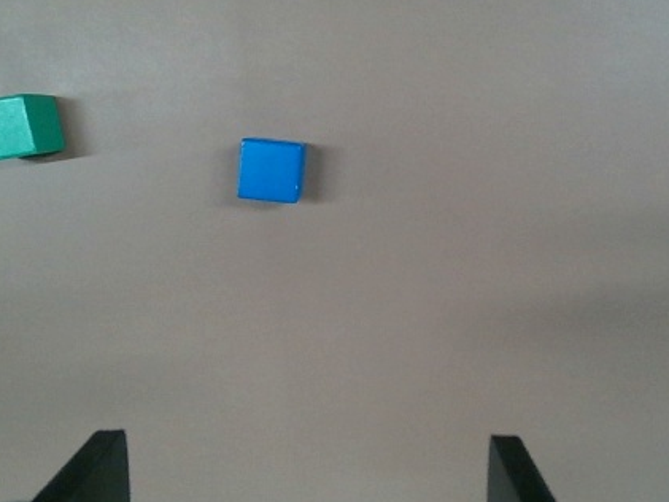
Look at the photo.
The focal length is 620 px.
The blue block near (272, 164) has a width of 54 millimeters.
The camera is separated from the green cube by 503 millimeters.
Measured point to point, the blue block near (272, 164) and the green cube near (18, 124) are 212 millimeters apart.
